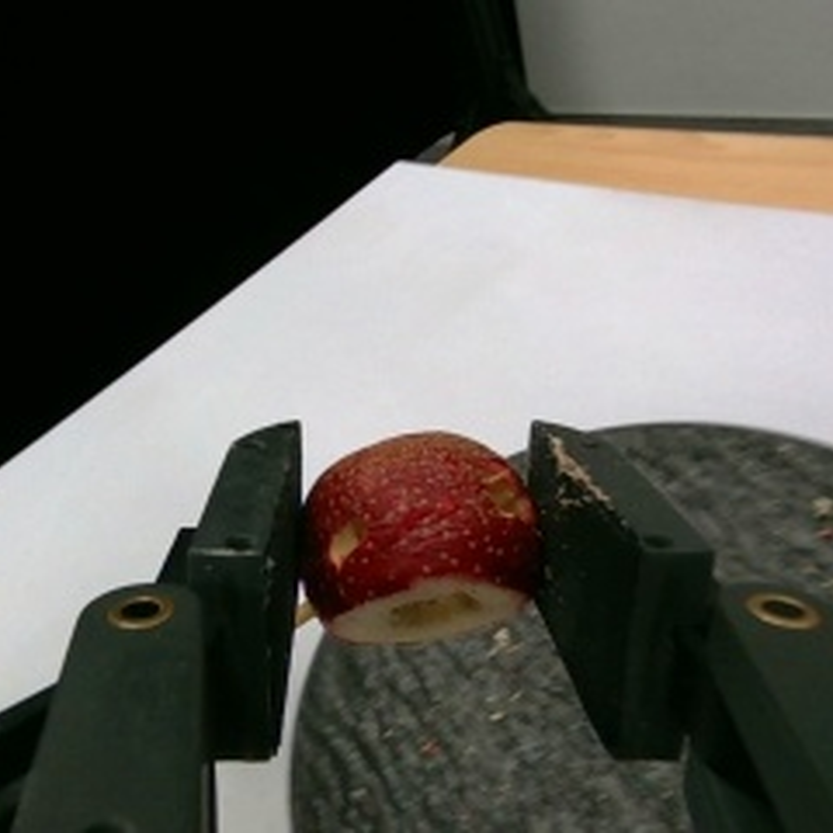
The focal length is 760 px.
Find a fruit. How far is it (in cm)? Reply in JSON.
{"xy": [421, 546], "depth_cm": 8.3}
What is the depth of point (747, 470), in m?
0.244
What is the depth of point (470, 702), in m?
0.236
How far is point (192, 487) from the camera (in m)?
0.391
